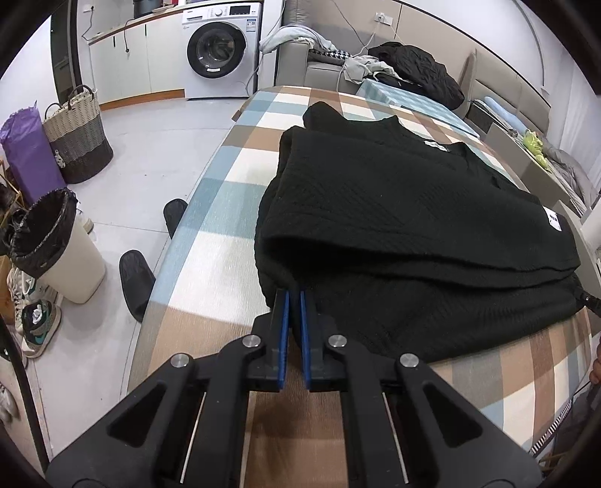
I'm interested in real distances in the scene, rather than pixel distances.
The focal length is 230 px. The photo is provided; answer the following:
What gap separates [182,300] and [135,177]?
3.907ft

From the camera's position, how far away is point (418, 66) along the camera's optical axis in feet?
4.460

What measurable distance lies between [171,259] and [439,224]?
228 mm

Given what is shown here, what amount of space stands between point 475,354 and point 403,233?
13.1 centimetres

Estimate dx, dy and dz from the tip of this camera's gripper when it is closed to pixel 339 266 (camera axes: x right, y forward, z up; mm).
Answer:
(31, 23, 13)

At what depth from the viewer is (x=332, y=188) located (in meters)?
0.167

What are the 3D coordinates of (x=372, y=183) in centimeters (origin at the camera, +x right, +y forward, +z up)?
(6.5, 18.1, 4.2)

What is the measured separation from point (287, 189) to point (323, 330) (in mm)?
110

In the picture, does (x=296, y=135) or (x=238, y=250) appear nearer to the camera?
(x=238, y=250)

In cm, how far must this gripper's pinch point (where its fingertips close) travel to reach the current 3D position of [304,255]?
3.2

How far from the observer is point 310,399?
0.113 metres

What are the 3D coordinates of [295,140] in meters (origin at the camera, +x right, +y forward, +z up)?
(0.002, 0.207, 0.089)

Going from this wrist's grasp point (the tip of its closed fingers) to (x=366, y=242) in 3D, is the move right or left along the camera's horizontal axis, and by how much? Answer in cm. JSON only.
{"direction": "right", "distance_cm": 4.8}

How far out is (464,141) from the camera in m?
0.472

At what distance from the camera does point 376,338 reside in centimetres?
13.2

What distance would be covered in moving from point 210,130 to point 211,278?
1490 millimetres

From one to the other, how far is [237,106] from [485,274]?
1.974 metres

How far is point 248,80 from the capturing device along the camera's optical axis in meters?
1.654

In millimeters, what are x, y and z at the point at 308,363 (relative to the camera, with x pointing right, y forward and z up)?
(5, 69, -43)

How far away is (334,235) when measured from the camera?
0.477 ft

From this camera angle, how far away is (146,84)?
157.7 cm

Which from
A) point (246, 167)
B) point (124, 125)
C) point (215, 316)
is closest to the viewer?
point (215, 316)

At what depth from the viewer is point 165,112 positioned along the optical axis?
5.131 ft

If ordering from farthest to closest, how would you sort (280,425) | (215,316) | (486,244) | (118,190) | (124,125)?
(124,125)
(118,190)
(486,244)
(215,316)
(280,425)

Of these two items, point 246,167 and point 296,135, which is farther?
point 246,167

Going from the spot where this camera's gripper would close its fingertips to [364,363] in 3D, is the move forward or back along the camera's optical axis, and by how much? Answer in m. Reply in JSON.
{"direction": "back", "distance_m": 0.067}

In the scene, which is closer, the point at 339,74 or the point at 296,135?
the point at 296,135
